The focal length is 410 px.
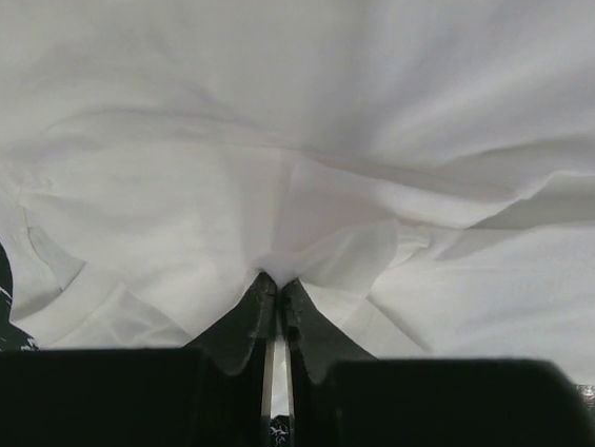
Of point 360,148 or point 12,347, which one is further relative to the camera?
point 12,347

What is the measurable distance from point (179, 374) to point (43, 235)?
22.9 cm

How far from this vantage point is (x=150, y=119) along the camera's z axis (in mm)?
166

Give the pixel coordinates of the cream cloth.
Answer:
(316, 131)

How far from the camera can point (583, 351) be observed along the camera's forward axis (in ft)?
0.64

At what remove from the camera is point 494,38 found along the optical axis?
0.13 metres

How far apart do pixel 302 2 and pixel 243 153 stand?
59 millimetres

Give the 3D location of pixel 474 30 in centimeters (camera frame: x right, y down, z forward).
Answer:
(5.4, -5.9, 12.7)

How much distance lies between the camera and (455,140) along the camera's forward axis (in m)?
0.15

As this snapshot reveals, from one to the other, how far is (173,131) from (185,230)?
5.2 centimetres

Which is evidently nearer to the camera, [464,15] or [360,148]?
[464,15]

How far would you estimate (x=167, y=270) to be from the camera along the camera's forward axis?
0.22 meters

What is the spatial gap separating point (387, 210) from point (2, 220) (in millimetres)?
207

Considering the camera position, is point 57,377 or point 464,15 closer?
point 57,377

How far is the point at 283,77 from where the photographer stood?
5.80 inches

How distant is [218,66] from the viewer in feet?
0.49

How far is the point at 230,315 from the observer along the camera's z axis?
0.321 feet

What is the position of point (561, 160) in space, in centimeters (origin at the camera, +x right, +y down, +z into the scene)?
(9.0, -2.1, 14.2)
